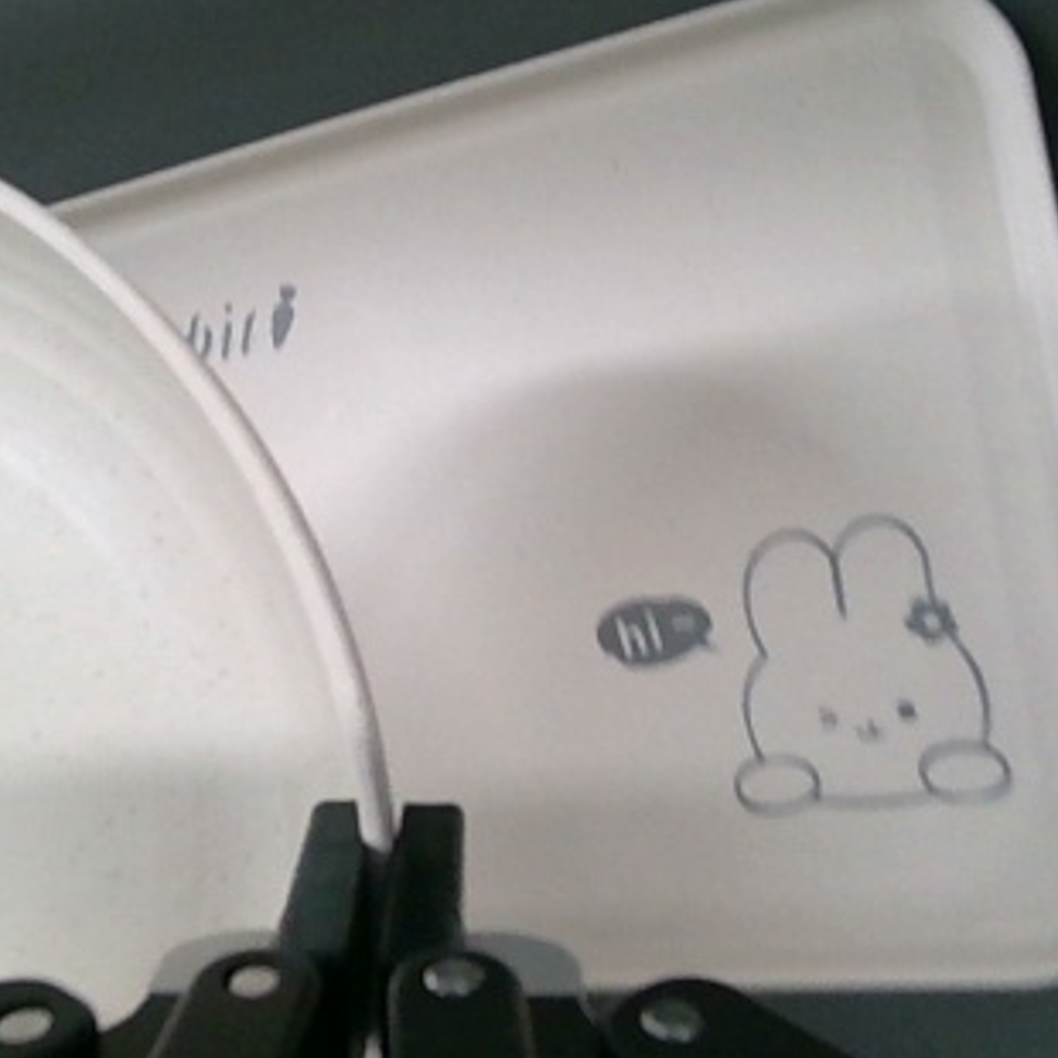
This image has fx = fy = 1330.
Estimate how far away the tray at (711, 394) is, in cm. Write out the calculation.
True size ≈ 22.5 cm
Opposite edges: (526, 70), (794, 987)
Size in pixels = √((794 - 526)² + (987 - 70)²) = 955 px
Depth = focal length × true size / size in pixels = 1330 × 22.5 / 955 = 31.3 cm
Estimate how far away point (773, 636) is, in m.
0.299
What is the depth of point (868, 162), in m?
0.295
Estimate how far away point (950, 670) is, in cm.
28.3
